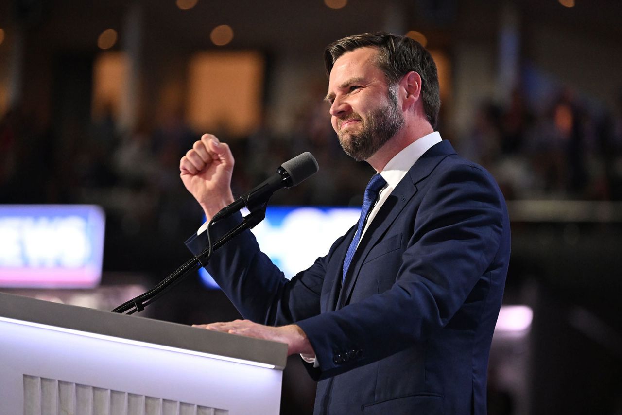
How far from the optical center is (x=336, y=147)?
555 inches

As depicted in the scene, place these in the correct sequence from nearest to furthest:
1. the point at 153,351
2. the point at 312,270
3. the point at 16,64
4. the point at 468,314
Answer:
the point at 153,351
the point at 468,314
the point at 312,270
the point at 16,64

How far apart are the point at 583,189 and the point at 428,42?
17.7 feet

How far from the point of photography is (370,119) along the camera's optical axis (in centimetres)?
336

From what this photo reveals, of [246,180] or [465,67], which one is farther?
[465,67]

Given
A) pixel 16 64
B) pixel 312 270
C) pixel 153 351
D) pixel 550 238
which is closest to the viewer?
pixel 153 351

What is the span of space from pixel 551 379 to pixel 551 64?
6254mm

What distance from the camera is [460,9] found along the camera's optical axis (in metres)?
17.7

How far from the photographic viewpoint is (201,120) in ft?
63.1

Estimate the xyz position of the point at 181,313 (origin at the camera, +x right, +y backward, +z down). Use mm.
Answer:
(-1051, -13219, 865)

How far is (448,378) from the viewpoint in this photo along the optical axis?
279 cm

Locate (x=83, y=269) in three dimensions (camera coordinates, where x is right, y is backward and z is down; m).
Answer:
(-1.84, -13.15, 0.50)

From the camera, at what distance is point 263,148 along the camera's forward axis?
14828mm

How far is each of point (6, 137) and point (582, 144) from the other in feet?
18.1

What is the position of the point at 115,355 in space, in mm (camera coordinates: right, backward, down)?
(-293, -2439, 223)

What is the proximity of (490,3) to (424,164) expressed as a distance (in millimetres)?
14811

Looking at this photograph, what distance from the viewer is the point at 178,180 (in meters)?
14.5

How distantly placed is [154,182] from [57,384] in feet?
39.7

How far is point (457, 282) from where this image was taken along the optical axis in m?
2.66

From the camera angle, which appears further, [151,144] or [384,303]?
[151,144]

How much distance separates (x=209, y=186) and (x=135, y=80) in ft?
48.9

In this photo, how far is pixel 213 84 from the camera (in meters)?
19.3
